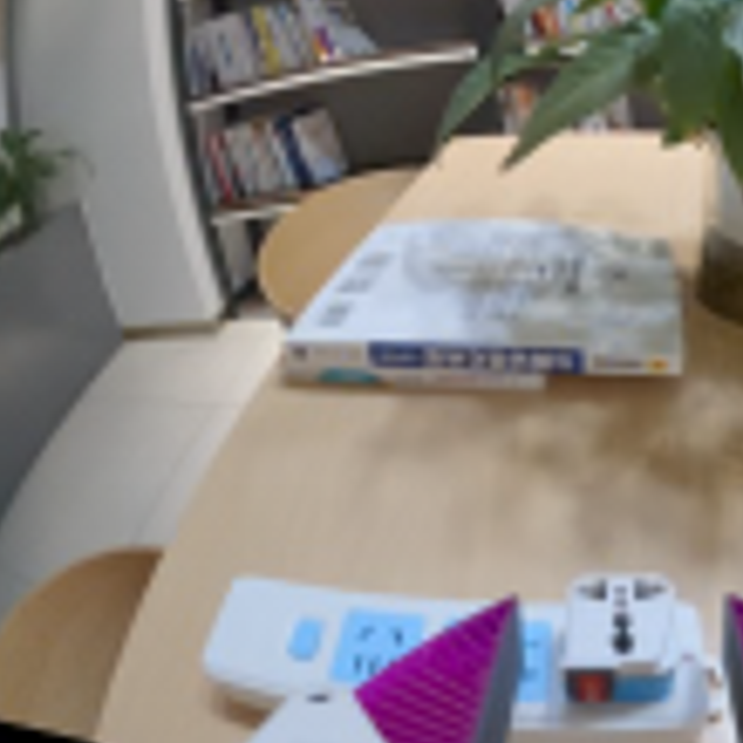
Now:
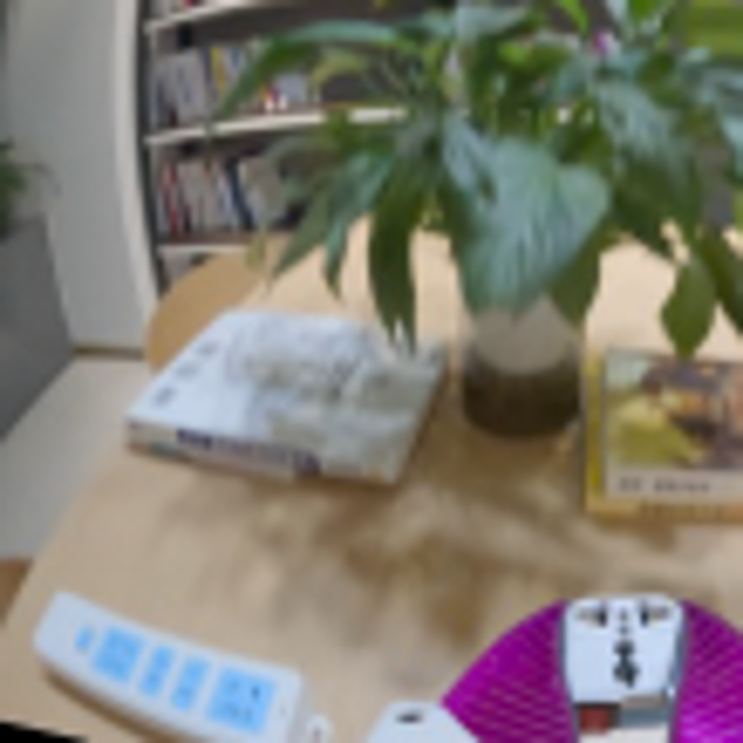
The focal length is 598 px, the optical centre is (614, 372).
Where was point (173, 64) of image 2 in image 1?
[210, 30]
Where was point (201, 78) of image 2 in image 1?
[244, 39]
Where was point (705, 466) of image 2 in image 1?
out of view
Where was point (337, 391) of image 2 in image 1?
[573, 287]
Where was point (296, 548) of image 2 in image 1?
[579, 463]
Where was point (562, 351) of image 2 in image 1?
out of view
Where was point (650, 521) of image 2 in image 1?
out of view
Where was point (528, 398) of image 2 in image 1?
out of view
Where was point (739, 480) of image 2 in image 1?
out of view
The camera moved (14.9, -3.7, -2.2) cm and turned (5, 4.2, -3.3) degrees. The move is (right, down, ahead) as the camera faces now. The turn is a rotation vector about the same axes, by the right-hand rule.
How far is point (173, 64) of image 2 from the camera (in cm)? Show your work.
Same point in image 1: (210, 30)
Lens distortion: too large to triangulate
Estimated depth ≈ 140.1 cm
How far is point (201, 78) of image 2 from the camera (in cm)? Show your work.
Same point in image 1: (244, 39)
Lens distortion: too large to triangulate
Estimated depth ≈ 145.5 cm
